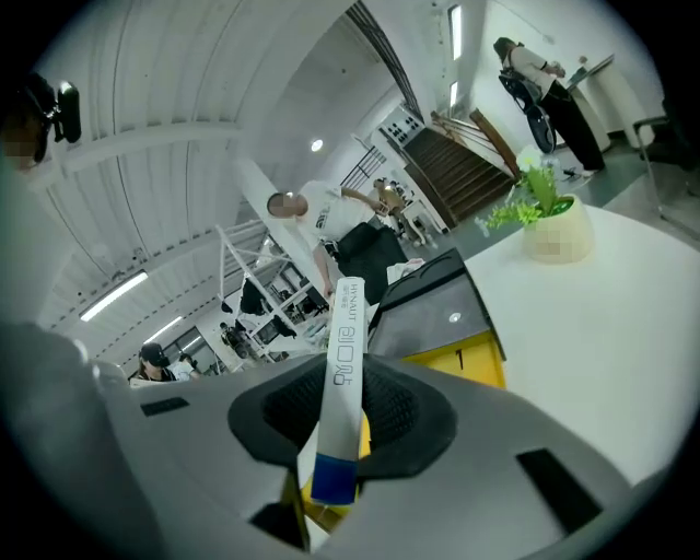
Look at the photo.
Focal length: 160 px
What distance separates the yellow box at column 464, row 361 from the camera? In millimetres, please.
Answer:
The camera is 179 mm from the yellow box at column 464, row 361.
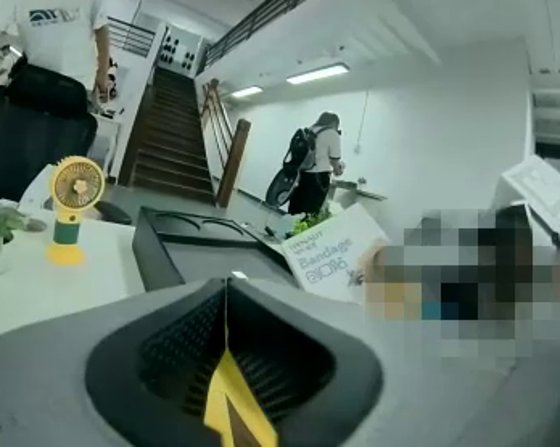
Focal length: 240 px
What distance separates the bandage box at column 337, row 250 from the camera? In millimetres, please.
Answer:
The camera is 234 mm from the bandage box at column 337, row 250.
